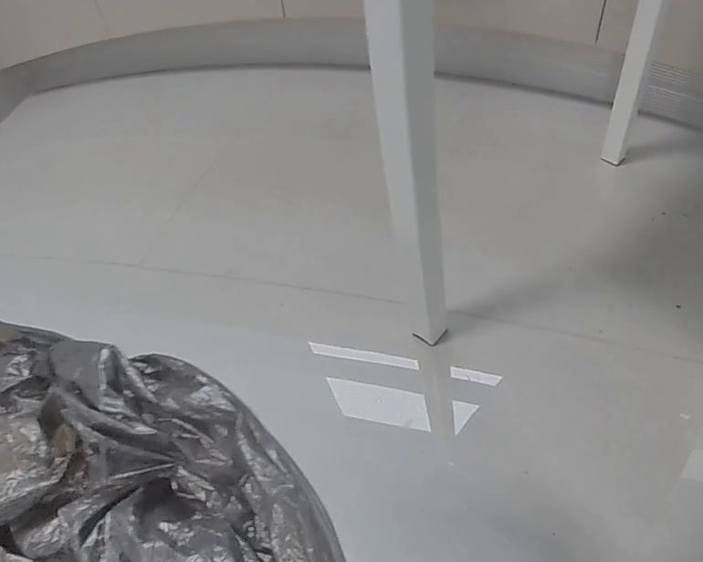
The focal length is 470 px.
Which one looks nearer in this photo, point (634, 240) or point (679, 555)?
point (679, 555)

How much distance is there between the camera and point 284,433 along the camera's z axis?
16.62 inches

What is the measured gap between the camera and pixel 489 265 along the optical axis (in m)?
0.493

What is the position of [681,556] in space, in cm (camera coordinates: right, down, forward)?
(24.8, 21.0, 26.1)

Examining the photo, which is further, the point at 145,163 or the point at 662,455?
the point at 145,163

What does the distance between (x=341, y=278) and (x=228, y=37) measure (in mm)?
605

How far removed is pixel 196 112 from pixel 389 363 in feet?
2.011

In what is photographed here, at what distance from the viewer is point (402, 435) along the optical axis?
1.282 ft

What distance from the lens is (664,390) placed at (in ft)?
1.177

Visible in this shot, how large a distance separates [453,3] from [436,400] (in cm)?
54.4

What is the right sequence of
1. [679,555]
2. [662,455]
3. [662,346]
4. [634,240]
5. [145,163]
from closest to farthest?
[679,555] < [662,455] < [662,346] < [634,240] < [145,163]

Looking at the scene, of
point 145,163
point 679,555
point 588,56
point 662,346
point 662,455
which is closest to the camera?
point 679,555

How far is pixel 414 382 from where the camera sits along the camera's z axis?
1.381ft

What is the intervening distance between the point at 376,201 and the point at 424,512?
37.2 centimetres

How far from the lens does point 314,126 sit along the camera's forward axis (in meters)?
0.732

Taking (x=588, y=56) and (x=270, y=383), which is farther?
(x=588, y=56)

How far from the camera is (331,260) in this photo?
0.542 metres

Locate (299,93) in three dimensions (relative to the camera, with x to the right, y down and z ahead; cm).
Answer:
(-9.4, -30.2, 80.9)

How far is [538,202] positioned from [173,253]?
43.9 cm

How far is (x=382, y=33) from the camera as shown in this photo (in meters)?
0.251

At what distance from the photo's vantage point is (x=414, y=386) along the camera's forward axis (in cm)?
41.9

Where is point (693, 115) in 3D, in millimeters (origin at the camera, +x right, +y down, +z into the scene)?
(483, -289, 601)

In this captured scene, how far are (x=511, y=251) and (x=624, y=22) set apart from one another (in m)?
0.360
